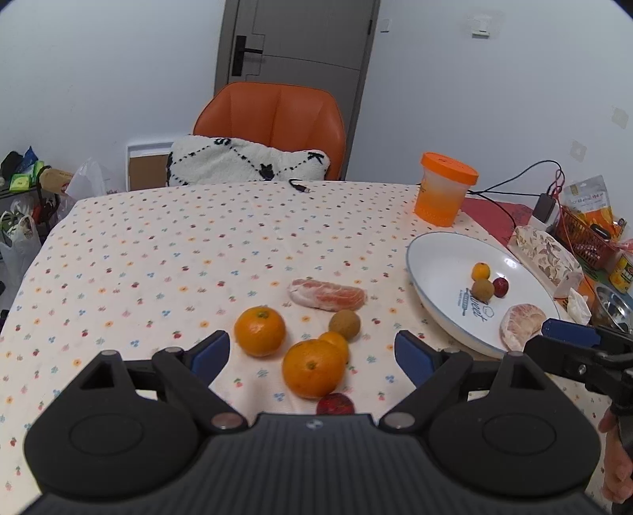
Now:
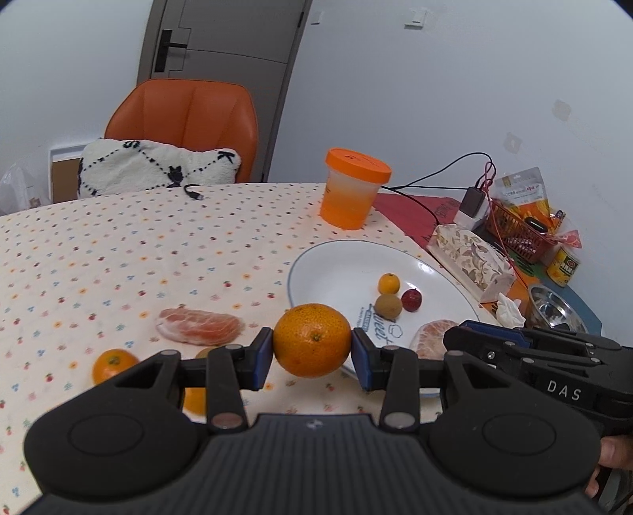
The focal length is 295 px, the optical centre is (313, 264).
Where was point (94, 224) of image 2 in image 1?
[207, 206]
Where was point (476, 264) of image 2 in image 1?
[551, 261]
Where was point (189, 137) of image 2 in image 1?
[277, 137]
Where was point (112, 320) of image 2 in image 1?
[242, 287]
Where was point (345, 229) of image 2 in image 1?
[438, 226]
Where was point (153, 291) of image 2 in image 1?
[279, 265]
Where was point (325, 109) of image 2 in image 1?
[401, 116]
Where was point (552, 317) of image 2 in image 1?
[614, 315]
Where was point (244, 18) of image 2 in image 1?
[315, 25]
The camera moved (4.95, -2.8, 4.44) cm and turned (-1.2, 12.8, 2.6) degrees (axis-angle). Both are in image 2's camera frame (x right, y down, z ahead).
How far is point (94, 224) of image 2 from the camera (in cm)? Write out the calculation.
Same point in image 1: (207, 206)
Lens distortion: too large to triangulate
Depth: about 30.8 cm
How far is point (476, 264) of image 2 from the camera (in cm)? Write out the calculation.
Same point in image 1: (551, 261)
Lens distortion: too large to triangulate
Depth: about 37.9 cm
